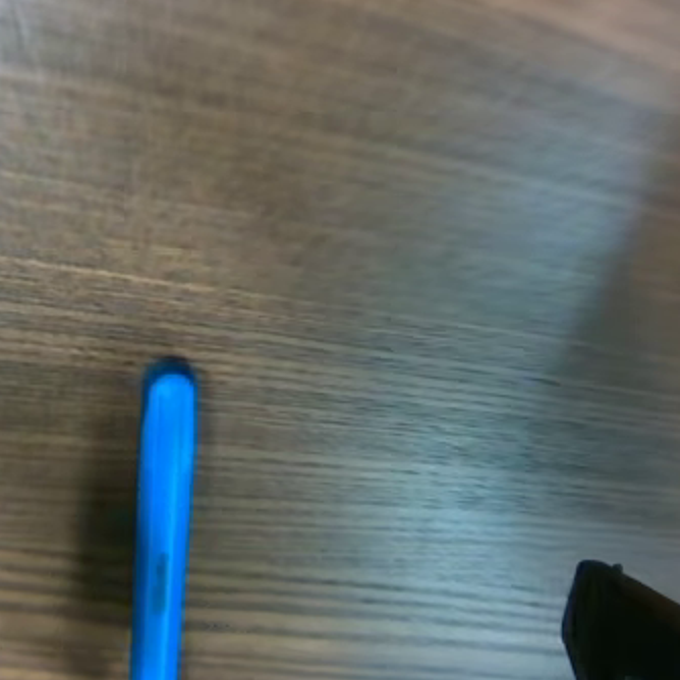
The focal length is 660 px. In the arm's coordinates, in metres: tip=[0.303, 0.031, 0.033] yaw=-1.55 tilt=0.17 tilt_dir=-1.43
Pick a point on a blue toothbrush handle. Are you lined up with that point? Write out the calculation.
Blue toothbrush handle: at (165, 463)
Where the gripper would land: (210, 427)
Error right in the image ~ -0.010 m
Error up in the image ~ -0.001 m
Image right, in the arm's axes = (cos(yaw), sin(yaw)) = (cos(-1.55), sin(-1.55)) = (0.021, -1.000)
Image up, in the arm's axes = (-sin(yaw), cos(yaw)) = (1.000, 0.021)
Move = error right * image right + error up * image up = -0.010 * (0.021, -1.000) + (-0.001) * (1.000, 0.021) = (-0.001, 0.010) m
Goal = tip + move = (0.303, 0.031) + (-0.001, 0.010) = (0.302, 0.041) m
Length of the move = sqrt((-0.001)**2 + 0.010**2) = 0.010 m
Lined up (within 0.02 m)? 0.010 < 0.02, so yes
